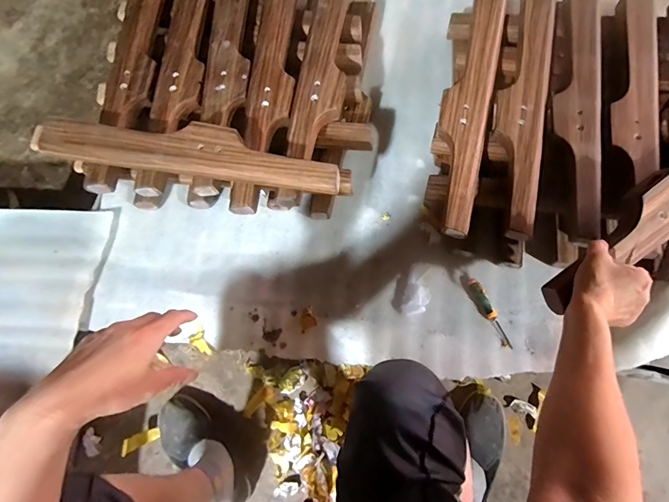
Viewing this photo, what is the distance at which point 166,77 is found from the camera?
777mm

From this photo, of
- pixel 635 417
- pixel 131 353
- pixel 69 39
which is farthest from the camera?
pixel 69 39

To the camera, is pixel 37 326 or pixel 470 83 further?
pixel 37 326

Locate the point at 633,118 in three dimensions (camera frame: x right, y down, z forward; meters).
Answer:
(0.537, -0.238, 0.623)

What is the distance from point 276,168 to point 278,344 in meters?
0.320

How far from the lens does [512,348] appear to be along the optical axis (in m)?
0.647

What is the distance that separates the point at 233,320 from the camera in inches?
29.13

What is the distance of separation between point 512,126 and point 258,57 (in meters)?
0.505

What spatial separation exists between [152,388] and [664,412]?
0.946 m

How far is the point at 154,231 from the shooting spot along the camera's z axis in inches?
32.47

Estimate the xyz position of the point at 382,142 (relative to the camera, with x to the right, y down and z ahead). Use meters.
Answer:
(0.106, -0.233, 0.802)

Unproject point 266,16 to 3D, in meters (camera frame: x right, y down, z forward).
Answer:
(-0.136, -0.484, 0.799)

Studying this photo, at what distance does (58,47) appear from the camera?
49.51 inches

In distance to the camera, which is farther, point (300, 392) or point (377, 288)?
point (300, 392)

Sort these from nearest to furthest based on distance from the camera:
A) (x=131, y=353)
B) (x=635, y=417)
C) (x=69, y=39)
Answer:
(x=131, y=353) < (x=635, y=417) < (x=69, y=39)

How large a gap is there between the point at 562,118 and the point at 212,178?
63.5 centimetres

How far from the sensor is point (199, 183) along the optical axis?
71.0 centimetres

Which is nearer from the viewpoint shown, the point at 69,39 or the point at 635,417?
the point at 635,417

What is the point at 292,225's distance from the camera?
0.783 m

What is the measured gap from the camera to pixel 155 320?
43.2 centimetres

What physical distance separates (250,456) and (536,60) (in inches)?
38.32

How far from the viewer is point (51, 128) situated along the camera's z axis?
728 millimetres

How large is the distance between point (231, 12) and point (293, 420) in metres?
0.855
